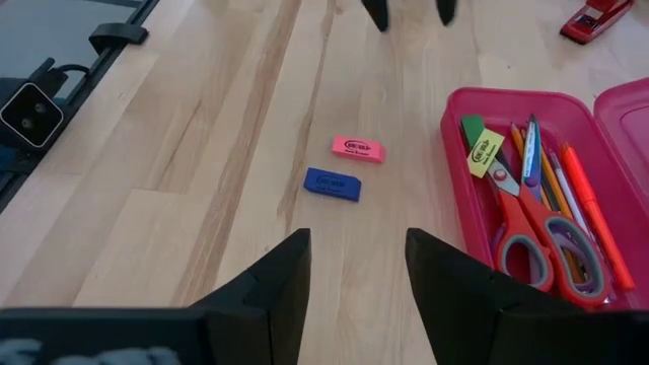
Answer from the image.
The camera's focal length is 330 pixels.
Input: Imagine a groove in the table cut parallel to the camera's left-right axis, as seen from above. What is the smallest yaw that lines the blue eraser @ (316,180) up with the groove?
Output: 13 degrees
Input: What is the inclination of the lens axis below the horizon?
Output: 58 degrees
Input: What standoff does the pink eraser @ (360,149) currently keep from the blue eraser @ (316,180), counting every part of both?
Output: 0.9 in
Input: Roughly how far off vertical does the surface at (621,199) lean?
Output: 18 degrees
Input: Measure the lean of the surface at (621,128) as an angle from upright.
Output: 79 degrees
